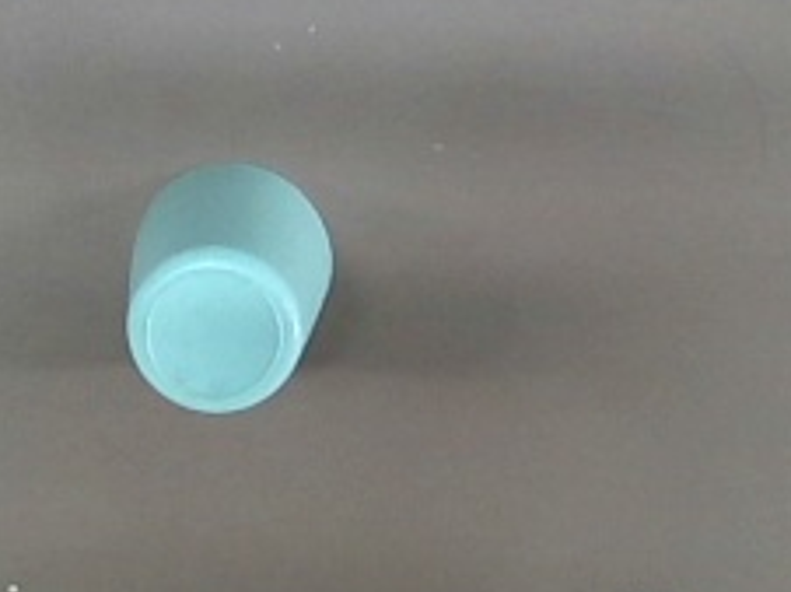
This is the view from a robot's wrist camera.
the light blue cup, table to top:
8.7 centimeters
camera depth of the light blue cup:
42.9 centimeters
